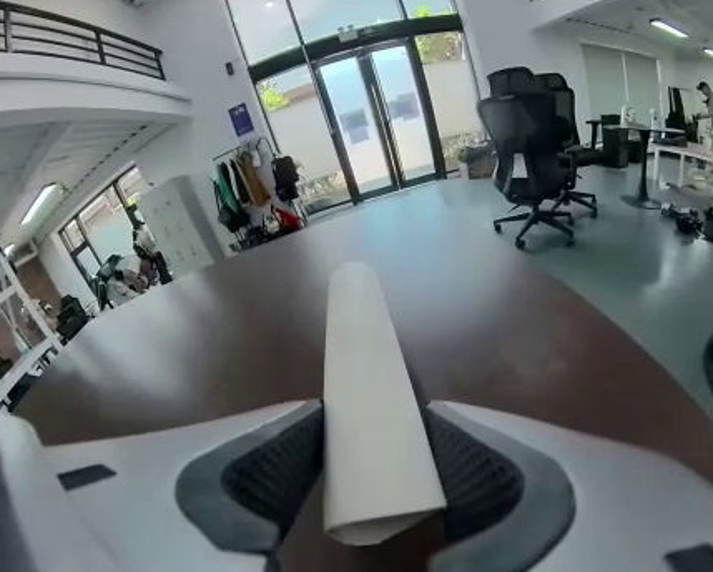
The depth at the spot at <461, 128> is 357 cm.
In this image, the depth of the spot at <328, 248> is roughly 46 cm.
Of the spot at <471, 133> and the spot at <562, 130>, the shallower in depth is the spot at <562, 130>.
